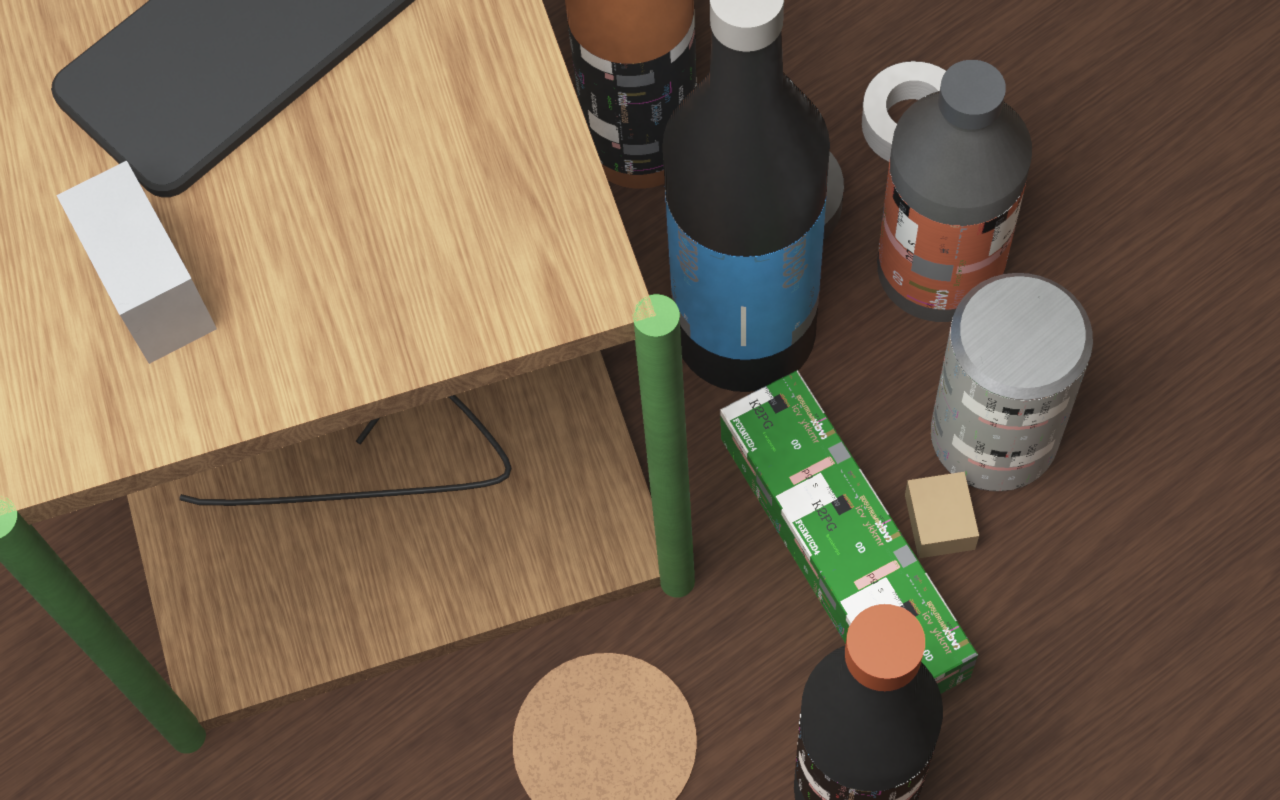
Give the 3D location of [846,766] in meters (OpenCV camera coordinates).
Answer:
(0.086, 0.153, 0.879)

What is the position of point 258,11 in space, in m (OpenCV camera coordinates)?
(-0.154, -0.157, 0.848)

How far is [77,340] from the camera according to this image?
31.47 inches

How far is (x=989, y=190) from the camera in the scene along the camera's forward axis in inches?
39.53

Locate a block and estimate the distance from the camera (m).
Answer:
(941, 515), 1.053 m

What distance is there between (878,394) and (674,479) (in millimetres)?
218

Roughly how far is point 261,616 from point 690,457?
9.18 inches

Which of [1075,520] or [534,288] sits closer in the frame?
[534,288]

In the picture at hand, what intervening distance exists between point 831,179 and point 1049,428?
205mm

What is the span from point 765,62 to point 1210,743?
16.07 inches

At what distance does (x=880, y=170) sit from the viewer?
3.804 feet

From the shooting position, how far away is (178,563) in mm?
1066

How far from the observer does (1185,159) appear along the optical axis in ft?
3.786

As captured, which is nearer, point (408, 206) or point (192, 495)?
point (408, 206)

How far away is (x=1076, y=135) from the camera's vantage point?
3.816ft

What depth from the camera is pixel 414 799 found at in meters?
1.025

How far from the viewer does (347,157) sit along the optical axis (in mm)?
828

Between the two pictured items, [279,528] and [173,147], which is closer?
[173,147]
